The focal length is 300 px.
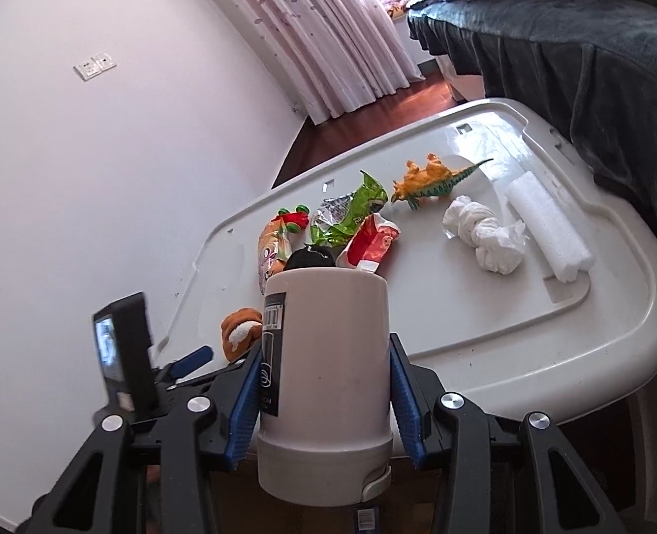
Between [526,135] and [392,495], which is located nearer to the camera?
[526,135]

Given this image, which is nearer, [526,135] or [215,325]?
[526,135]

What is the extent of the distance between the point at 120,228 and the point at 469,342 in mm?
839

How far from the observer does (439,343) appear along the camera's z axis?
0.206 meters

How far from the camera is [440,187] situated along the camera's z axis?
0.292 meters

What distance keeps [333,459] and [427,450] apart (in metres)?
0.027

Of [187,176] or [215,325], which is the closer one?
[215,325]

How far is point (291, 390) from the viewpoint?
0.087 metres

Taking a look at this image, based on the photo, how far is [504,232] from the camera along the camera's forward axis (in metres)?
0.200

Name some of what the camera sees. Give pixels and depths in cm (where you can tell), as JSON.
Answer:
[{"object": "white wall", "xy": [77, 152]}, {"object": "white trash bin", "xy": [324, 373], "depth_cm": 8.6}, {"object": "dark blanket-covered bed", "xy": [594, 53]}, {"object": "white foam block", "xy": [547, 231], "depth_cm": 18.5}, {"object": "tissue", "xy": [481, 236], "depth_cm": 21.0}, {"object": "orange toy dinosaur", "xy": [431, 179], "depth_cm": 29.3}]

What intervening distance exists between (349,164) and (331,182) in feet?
0.159

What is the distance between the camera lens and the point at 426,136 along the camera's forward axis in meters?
0.411

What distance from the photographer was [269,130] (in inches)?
60.46

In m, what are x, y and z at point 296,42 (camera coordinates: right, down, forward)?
(-0.203, -1.438, 1.536)

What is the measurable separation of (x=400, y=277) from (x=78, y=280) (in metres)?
0.712

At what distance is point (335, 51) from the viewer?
1561mm

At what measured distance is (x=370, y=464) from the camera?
0.250 feet

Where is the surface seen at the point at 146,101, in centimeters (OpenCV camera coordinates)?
(-64.6, -59.2, 81.5)
